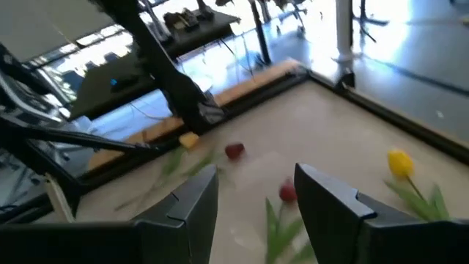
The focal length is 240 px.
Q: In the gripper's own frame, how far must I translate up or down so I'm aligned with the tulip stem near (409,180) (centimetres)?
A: You'd move 15.9 cm down.
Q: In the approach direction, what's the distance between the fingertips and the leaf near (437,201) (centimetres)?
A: Roughly 20.1 cm ahead of the tips.
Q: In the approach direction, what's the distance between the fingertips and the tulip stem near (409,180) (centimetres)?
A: Roughly 24.5 cm ahead of the tips.
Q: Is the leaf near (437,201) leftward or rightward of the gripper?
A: Right, I think.
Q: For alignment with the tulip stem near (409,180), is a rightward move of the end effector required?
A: Yes
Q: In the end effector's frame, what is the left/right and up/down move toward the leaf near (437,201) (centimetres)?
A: It's 28.9 cm right and 16.7 cm down in the gripper's frame.
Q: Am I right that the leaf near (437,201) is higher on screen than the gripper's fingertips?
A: No.
